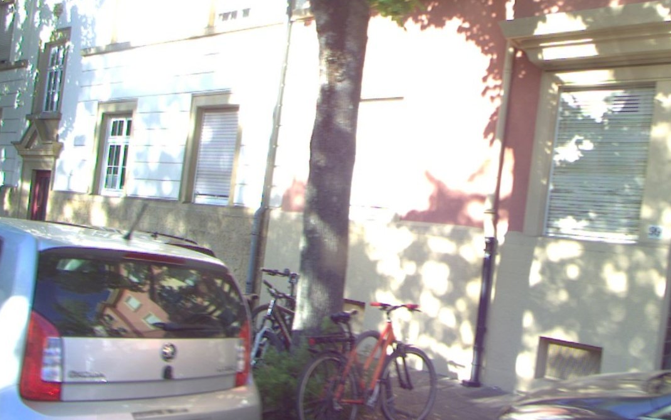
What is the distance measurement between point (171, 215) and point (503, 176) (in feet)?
22.5

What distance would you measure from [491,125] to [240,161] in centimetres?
482

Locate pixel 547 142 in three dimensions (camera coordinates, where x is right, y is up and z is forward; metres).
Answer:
(2.54, 0.79, 7.25)

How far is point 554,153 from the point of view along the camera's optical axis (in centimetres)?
728

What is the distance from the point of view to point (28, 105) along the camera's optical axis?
662 inches

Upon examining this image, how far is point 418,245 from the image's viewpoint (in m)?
8.26

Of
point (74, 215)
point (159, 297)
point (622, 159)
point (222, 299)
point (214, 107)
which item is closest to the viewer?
point (159, 297)

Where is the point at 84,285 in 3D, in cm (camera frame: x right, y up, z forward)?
(-114, -34, 299)

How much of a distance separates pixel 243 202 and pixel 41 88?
332 inches

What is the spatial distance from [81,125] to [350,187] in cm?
1104

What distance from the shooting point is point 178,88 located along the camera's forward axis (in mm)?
12508

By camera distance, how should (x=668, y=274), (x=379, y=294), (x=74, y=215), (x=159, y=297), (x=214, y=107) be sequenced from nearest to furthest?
(x=159, y=297) < (x=668, y=274) < (x=379, y=294) < (x=214, y=107) < (x=74, y=215)

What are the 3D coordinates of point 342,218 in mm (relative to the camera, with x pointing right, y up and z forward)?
(73, -74, 5526)

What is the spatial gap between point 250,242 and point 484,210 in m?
4.36

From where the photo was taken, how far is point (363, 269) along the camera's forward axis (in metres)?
8.85

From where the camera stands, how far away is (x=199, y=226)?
11484 millimetres

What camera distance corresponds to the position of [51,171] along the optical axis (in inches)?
622

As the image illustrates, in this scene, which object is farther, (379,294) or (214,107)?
(214,107)

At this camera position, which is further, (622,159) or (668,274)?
(622,159)

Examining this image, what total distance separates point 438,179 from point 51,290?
19.5 feet

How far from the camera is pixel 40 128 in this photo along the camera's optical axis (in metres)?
15.8

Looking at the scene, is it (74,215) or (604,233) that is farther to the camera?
(74,215)

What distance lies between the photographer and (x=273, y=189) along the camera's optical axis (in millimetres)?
10371
